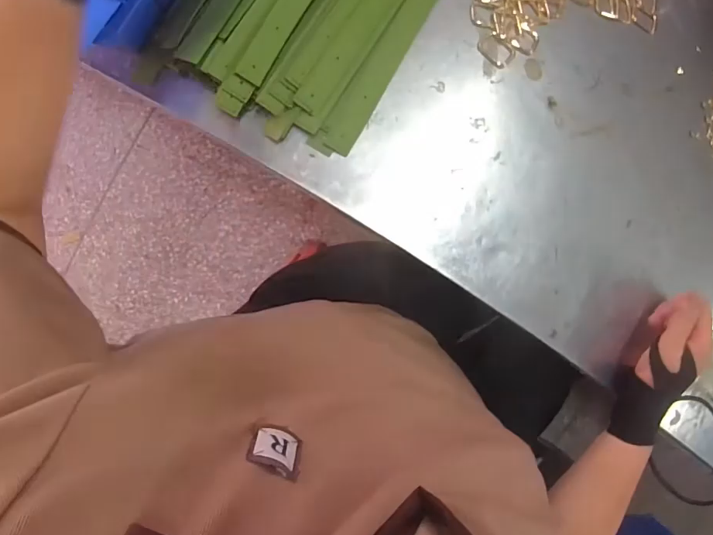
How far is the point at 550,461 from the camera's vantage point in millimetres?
1034

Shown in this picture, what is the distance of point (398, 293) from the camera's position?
0.568 metres

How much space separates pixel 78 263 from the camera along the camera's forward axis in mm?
1175

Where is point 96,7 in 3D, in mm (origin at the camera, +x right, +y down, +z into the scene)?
(-208, -219, 308)

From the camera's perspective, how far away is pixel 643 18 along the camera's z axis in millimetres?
411

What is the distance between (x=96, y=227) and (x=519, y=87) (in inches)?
45.26

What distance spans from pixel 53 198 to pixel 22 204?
114.7 cm

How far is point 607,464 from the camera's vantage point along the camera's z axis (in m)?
0.368

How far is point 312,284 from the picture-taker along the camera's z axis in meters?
0.538

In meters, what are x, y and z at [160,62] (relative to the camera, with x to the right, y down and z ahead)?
(-0.180, -0.196, 0.393)

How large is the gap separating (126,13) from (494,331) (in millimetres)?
520

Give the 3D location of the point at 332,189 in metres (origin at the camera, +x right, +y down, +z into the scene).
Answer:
(-0.021, -0.068, 0.413)

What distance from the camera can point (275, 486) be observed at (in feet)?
0.612

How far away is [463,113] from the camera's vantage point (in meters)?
0.412

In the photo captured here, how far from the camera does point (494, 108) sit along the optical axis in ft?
1.353

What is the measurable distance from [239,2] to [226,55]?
52mm
